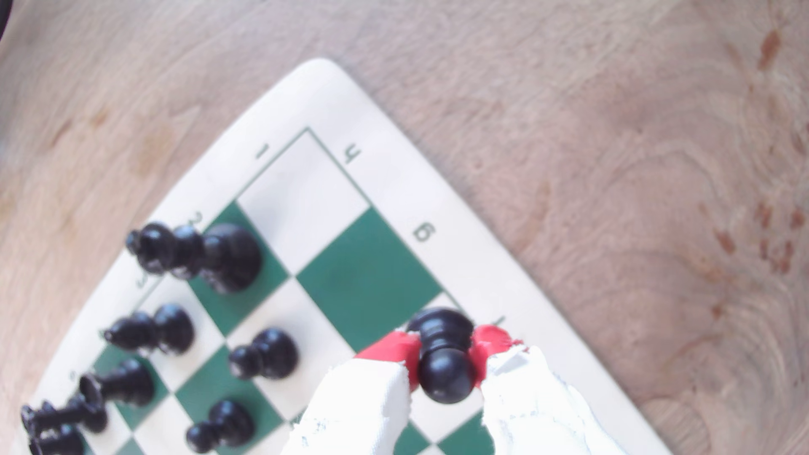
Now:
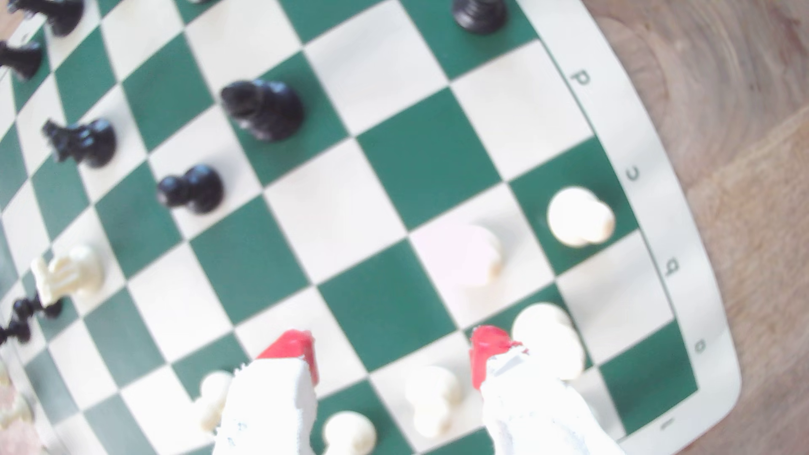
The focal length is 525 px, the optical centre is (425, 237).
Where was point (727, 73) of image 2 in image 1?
[772, 389]
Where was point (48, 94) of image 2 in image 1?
out of view
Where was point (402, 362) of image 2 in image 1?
out of view
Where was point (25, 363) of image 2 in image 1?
out of view
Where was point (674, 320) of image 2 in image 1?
out of view
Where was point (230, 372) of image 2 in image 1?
out of view
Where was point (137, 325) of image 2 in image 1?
out of view
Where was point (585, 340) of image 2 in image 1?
out of view
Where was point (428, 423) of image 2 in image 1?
out of view
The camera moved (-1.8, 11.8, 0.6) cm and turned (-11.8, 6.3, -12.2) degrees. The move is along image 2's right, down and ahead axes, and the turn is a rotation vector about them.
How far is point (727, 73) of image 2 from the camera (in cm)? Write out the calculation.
Same point in image 1: (772, 389)
Lens distortion: too large to triangulate
Depth ≈ 16.5 cm
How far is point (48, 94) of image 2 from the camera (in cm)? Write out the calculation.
Same point in image 1: out of view, so can't triangulate
Depth ≈ 16.9 cm
